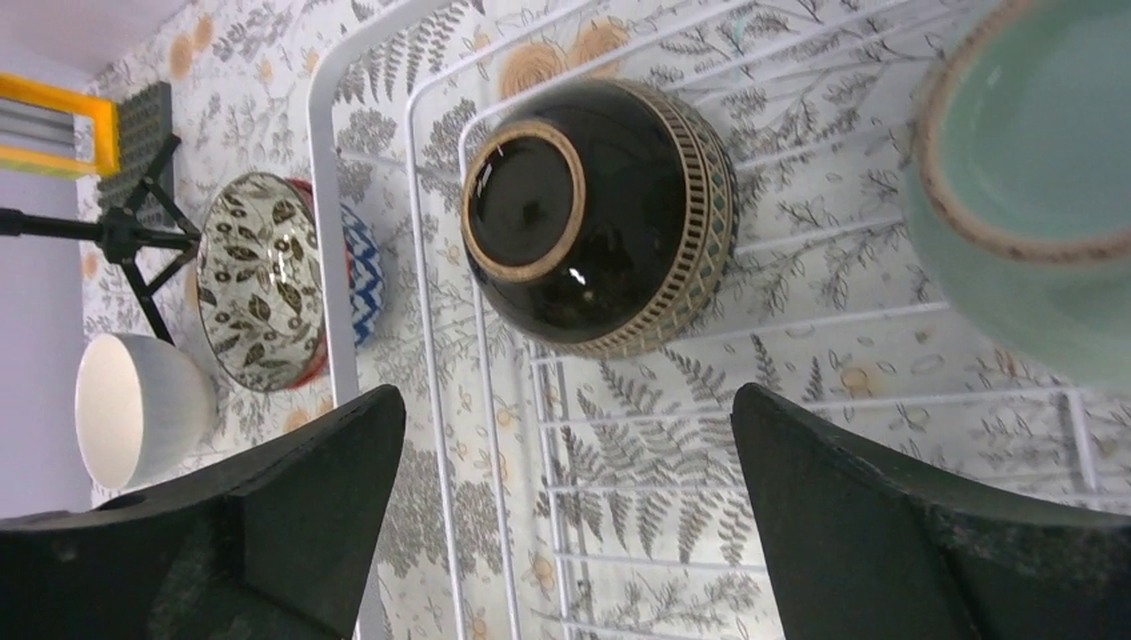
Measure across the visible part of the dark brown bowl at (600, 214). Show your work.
Physical span ≈ 9.5 cm
Edge pixels: (475, 157), (721, 273)
Apparent span = sqrt((721 - 475)^2 + (273 - 157)^2) = 272 px
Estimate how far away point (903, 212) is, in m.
0.207
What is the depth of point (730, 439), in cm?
24.4
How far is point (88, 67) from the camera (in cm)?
56.7
